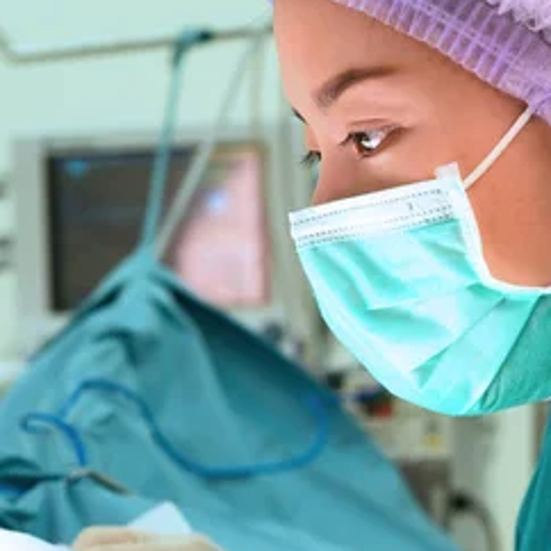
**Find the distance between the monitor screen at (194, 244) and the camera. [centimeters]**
Roughly 240.8 cm

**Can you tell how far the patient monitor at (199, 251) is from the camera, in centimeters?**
Roughly 240.9 cm

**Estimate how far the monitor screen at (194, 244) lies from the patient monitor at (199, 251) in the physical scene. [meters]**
Roughly 0.009 m

